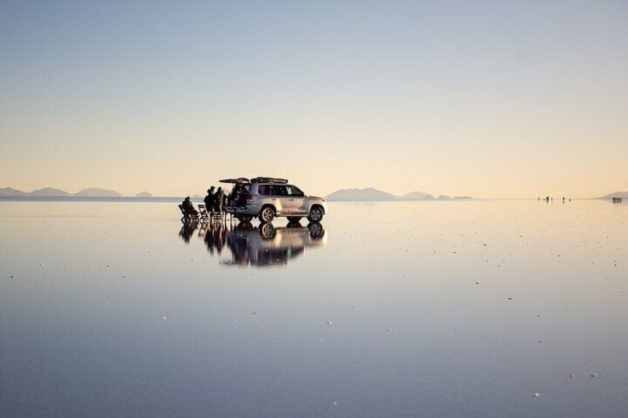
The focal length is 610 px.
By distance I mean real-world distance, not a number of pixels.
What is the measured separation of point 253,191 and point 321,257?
54.1 ft

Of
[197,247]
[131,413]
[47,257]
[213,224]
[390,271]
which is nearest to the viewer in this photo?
[131,413]

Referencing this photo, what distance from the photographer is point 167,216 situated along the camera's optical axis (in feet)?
162

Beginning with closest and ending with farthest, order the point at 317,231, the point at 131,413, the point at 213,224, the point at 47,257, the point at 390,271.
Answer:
the point at 131,413
the point at 390,271
the point at 47,257
the point at 317,231
the point at 213,224

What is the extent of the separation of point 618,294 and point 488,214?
4858 centimetres

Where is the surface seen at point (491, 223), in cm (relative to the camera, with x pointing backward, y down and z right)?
(-4122, 96, 1207)

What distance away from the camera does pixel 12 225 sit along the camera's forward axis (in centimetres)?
3328

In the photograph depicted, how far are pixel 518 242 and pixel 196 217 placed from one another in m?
22.7

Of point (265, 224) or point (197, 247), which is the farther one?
point (265, 224)

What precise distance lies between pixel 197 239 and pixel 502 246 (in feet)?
39.3

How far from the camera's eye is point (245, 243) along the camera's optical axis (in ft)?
73.8

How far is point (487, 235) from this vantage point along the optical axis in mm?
27969

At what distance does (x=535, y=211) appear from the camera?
73.8 m

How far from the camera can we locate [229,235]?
2697cm

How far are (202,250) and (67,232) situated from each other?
35.6 ft

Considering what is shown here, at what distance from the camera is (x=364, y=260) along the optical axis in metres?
17.1

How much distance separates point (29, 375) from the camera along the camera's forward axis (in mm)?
6121

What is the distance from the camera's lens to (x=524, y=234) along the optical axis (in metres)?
29.2

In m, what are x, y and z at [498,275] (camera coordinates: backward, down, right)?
(-14.23, 1.57, 4.32)

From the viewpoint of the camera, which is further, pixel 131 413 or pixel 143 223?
pixel 143 223

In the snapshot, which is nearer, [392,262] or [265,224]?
[392,262]

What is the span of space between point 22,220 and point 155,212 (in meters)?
20.7

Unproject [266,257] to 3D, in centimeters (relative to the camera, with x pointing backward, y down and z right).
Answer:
(-1780, 141, -140)
